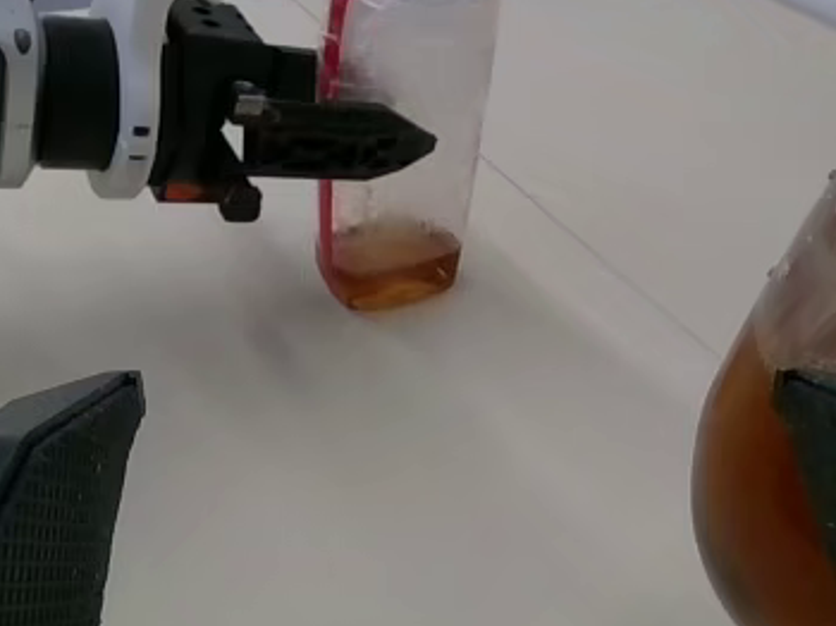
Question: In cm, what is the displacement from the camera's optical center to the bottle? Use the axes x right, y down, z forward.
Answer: (1.6, -9.9, 31.3)

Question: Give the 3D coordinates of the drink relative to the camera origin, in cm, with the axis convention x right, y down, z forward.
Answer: (0.7, -1.7, 37.5)

